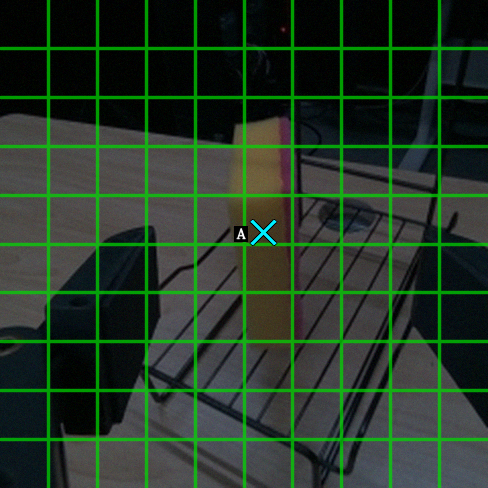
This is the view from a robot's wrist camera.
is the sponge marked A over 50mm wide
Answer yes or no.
no
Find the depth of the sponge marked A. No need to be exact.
That's 196mm.
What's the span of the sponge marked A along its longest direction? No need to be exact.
Around 122mm long.
